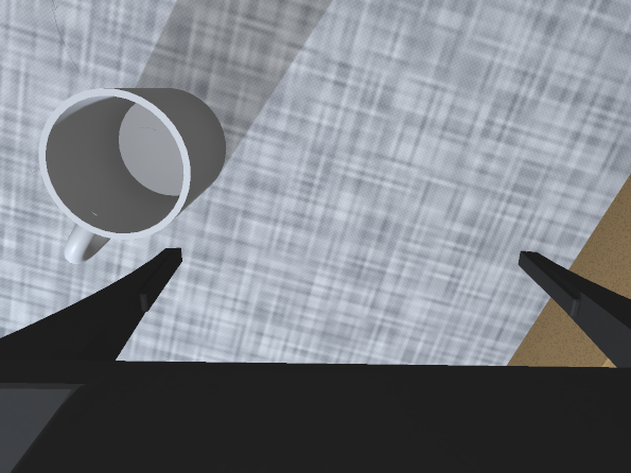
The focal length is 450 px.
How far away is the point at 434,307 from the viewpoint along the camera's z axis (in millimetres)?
304

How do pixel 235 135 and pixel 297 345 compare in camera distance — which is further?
pixel 297 345

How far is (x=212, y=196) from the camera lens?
0.921ft

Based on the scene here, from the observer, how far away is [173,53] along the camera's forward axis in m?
0.254

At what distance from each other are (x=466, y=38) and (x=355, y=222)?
0.121 meters

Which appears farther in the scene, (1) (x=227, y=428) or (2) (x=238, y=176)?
(2) (x=238, y=176)

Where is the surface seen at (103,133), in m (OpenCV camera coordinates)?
(-0.115, -0.056, 0.244)

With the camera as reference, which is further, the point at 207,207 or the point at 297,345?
the point at 297,345

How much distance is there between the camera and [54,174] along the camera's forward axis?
201 mm

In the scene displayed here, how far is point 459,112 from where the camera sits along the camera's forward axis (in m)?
0.264

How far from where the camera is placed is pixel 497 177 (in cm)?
27.6

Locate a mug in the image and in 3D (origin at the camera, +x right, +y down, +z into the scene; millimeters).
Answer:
(127, 161), at (-113, -45, 270)

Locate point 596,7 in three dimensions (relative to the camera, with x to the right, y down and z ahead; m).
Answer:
(0.152, -0.124, 0.246)

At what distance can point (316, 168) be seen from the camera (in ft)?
0.901

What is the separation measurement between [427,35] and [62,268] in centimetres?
27.0

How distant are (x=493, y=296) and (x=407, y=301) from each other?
5.6cm

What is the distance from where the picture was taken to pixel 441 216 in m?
0.284

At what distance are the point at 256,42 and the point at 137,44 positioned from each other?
2.65 inches
